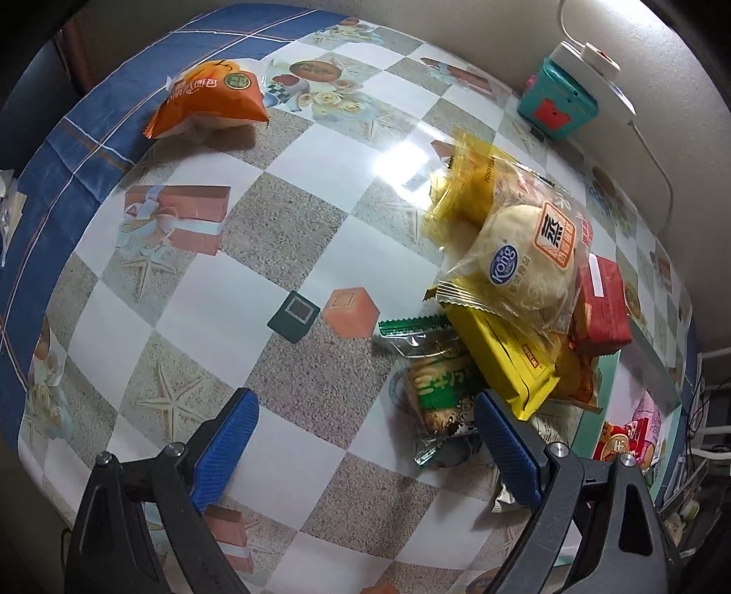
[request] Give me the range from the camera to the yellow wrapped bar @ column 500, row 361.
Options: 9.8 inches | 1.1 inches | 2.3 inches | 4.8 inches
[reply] 4.8 inches
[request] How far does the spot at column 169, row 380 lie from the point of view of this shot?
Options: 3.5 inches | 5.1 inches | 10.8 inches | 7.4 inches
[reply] 5.1 inches
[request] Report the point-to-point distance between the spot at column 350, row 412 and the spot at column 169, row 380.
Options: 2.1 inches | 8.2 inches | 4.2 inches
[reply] 4.2 inches
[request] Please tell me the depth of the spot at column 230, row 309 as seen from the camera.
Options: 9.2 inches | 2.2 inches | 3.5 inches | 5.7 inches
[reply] 5.7 inches
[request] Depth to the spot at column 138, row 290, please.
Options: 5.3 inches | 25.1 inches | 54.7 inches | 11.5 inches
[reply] 5.3 inches
